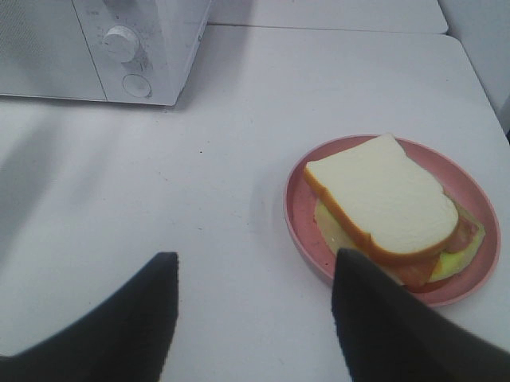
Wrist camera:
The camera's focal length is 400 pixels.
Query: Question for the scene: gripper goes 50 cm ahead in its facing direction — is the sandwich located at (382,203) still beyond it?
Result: no
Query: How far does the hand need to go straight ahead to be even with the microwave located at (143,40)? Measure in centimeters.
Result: Around 38.5 cm to go.
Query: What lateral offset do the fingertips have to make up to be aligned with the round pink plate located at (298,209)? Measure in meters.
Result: Roughly 0.051 m right for the round pink plate located at (298,209).
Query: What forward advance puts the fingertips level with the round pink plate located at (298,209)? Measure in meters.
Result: The round pink plate located at (298,209): 0.274 m.
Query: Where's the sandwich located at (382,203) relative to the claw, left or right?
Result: Should be right.
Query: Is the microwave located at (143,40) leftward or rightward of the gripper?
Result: Left for the microwave located at (143,40).
